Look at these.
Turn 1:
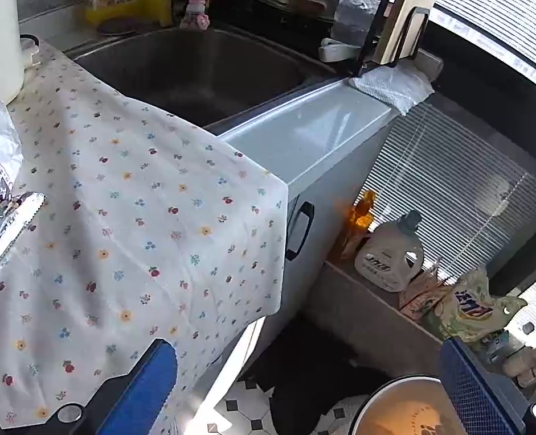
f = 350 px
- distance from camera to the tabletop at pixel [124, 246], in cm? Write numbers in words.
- Twenty-three centimetres.
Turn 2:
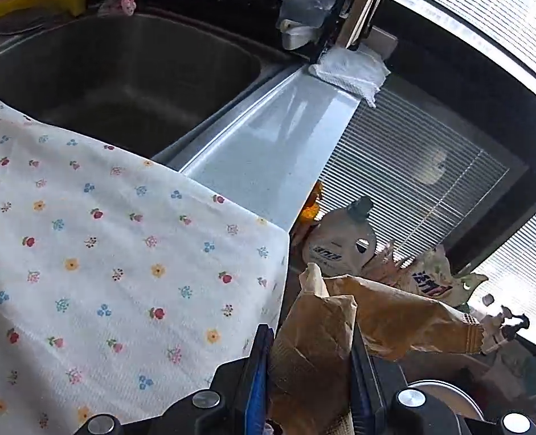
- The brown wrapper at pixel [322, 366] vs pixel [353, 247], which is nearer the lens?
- The brown wrapper at pixel [322, 366].
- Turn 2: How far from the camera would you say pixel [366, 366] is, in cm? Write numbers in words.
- Eight centimetres.
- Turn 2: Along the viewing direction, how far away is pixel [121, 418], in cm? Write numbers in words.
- Thirteen centimetres.
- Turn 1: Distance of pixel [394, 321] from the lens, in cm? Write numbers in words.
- Ninety-two centimetres.
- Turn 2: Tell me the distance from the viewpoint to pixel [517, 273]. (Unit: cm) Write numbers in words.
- Seventy-eight centimetres.
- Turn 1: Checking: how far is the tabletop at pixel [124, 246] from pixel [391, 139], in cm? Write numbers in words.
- Seventy-two centimetres.
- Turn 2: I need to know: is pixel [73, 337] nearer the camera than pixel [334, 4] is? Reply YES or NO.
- YES.
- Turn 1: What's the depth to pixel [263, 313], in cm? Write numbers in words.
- Forty centimetres.
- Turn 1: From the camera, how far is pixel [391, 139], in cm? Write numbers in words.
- Eighty centimetres.
